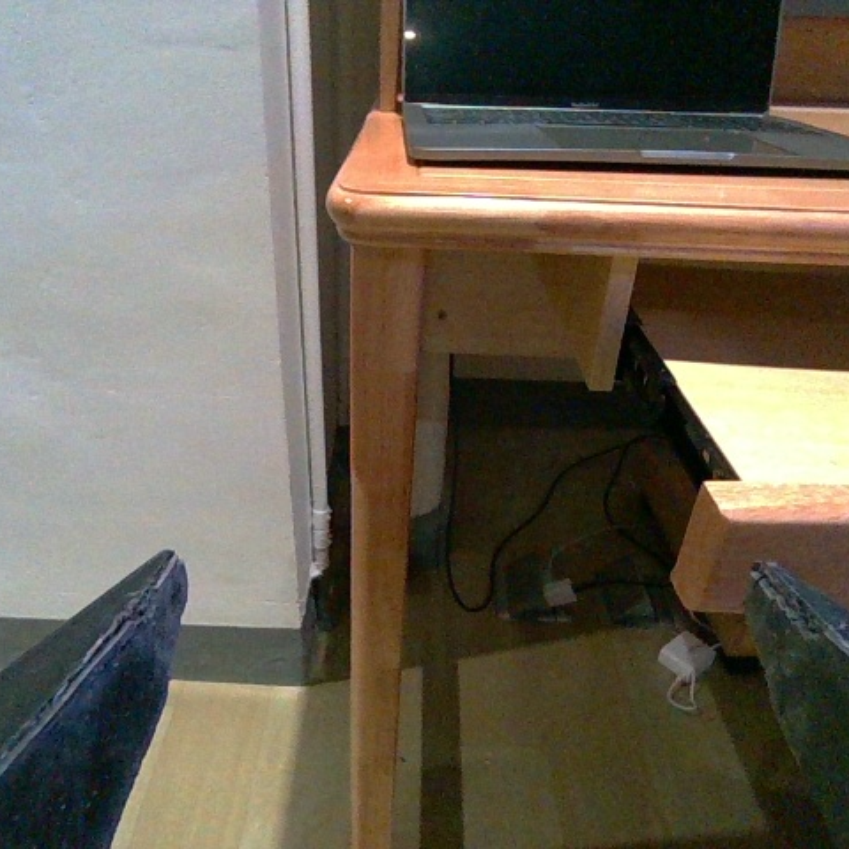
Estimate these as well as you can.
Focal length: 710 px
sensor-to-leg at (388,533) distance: 17.8 in
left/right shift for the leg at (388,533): 0.7 in to the left
